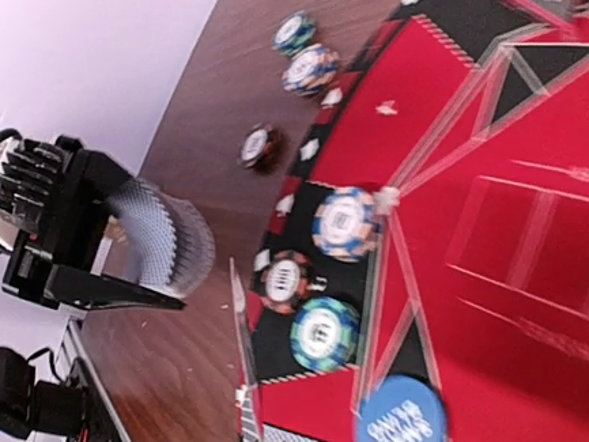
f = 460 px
> So how far away from us is the spot at pixel (200,411) in this picture?
(a) 36.6 inches
(b) 7.3 inches
(c) 12.5 inches
(d) 21.4 inches
(c) 12.5 inches
> Depth of the spot at pixel (59,346) minus depth of the spot at pixel (377,282)?
(a) 95.2 inches
(b) 52.5 inches
(c) 16.0 inches
(d) 29.0 inches
(c) 16.0 inches
> What distance separates the spot at pixel (370,225) from the camera?
(a) 16.0 inches
(b) 5.5 inches
(c) 9.4 inches
(c) 9.4 inches
> need distance the spot at pixel (59,346) to the spot at pixel (370,225)
(a) 47.1 inches
(b) 23.9 inches
(b) 23.9 inches
> Estimate the distance that separates the spot at pixel (377,282) and the spot at pixel (19,36).
(a) 106.0 inches
(b) 10.9 inches
(c) 23.2 inches
(d) 49.6 inches
(c) 23.2 inches
> Distance from camera to the spot at pixel (132,18): does it exceed 40 inches?
(a) No
(b) Yes
(a) No
